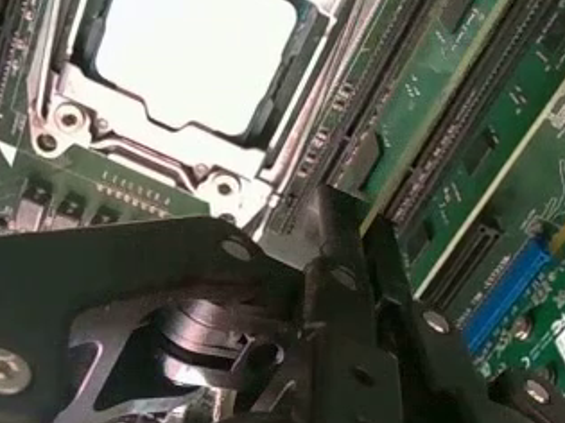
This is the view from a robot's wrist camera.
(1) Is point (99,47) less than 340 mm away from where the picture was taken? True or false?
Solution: true
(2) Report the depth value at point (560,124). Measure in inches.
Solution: roughly 7.7 in
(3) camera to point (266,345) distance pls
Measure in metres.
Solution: roughly 0.116 m
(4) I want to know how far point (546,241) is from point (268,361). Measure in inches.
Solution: roughly 4.8 in
